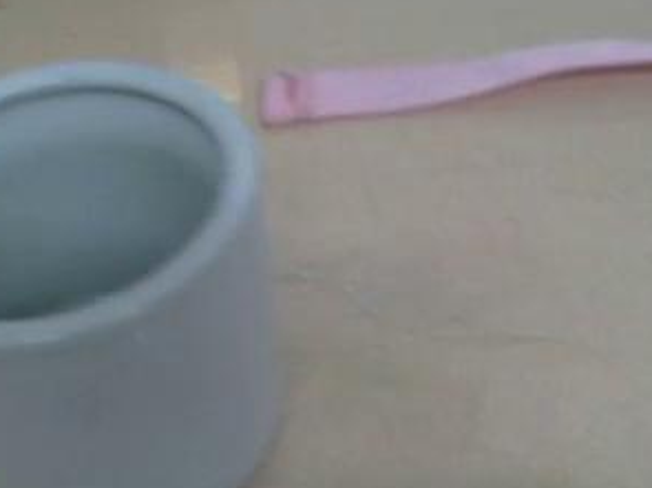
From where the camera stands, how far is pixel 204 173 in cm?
16.2

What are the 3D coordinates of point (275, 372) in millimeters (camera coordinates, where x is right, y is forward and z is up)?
(-11, 186, -28)

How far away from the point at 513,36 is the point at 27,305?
0.658ft

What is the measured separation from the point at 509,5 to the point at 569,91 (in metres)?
0.056

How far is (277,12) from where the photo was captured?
33.2 cm

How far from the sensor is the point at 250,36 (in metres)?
0.321

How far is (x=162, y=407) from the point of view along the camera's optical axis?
14.3 cm

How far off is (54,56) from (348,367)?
0.595 feet

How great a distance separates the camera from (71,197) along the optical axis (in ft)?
0.578

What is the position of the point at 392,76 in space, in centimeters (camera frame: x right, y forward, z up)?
(2.1, 29.7, 5.5)

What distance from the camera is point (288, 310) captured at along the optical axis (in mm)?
222

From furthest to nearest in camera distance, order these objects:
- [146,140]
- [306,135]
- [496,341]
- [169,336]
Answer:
[306,135] → [496,341] → [146,140] → [169,336]

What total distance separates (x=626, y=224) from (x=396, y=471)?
0.331 ft

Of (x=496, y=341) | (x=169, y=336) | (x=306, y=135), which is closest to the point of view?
(x=169, y=336)

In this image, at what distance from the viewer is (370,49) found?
311mm

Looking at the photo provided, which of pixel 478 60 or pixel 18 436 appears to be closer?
pixel 18 436

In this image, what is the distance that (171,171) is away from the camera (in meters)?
0.168

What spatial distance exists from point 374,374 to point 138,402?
0.265ft

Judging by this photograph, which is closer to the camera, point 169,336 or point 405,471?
point 169,336

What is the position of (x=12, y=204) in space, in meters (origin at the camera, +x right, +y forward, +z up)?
(-0.064, 0.172, 0.008)

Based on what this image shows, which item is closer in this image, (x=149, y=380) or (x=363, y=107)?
(x=149, y=380)

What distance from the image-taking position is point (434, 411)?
19.9 centimetres

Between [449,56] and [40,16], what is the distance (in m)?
0.161
